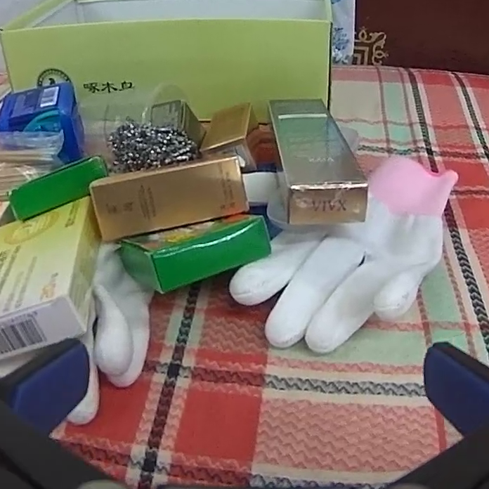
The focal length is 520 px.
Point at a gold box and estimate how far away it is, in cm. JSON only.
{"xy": [192, 192], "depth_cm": 27.3}
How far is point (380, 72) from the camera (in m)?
0.505
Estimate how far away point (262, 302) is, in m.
0.268
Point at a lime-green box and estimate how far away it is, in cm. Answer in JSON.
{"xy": [227, 39], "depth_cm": 37.5}
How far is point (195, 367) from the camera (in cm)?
23.5
